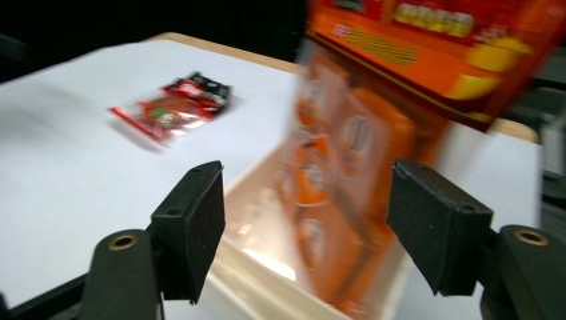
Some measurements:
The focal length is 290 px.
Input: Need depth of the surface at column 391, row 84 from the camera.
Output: 5.7 inches
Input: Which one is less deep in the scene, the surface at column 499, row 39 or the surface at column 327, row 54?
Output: the surface at column 499, row 39
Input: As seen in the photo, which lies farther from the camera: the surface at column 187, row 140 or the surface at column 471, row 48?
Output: the surface at column 187, row 140
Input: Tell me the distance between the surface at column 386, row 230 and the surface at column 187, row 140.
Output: 11.7 inches
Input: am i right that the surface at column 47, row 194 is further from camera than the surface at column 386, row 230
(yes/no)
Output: yes
